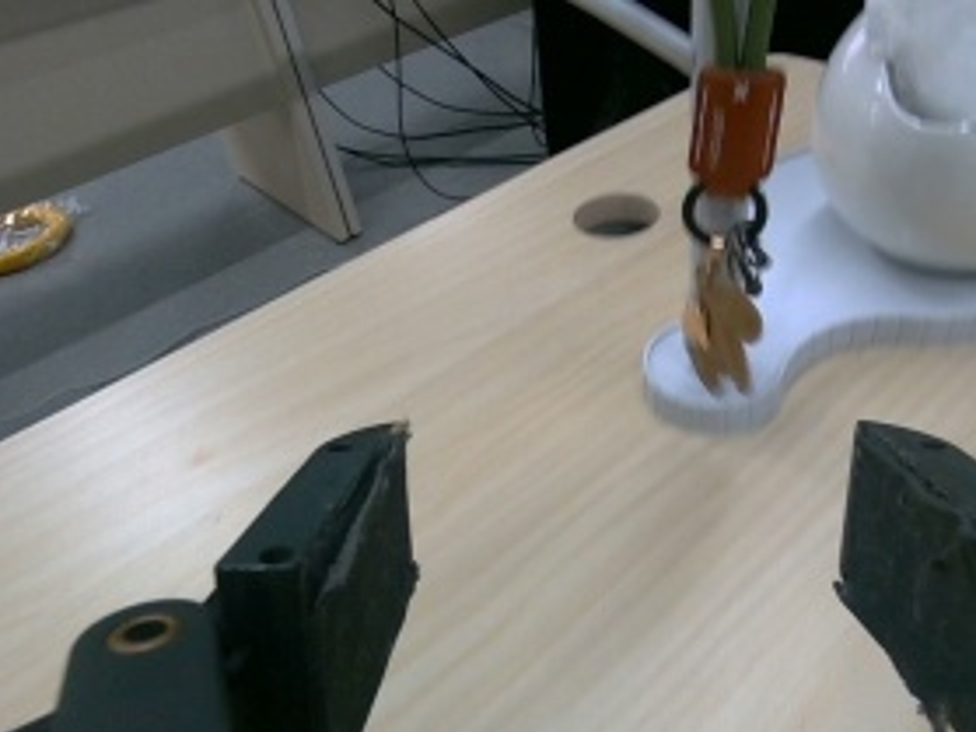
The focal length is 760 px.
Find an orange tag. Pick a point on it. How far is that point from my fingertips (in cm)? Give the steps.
Where the fingertips would meet: pixel (634, 471), depth ≈ 11.4 cm
Orange tag: pixel (736, 96), depth ≈ 22.0 cm
Ahead = object depth - fingertip depth = 22.0 - 11.4 = 10.6 cm
Right of the fingertips ≈ 3.9 cm
Down from the fingertips ≈ -10.2 cm
Distance = √(ahead² + right² + down²) = √(10.6² + 3.9² + (-10.2)²) = 15.2 cm
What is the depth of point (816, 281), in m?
0.340
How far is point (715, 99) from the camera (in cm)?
22.4
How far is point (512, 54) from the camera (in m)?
1.949
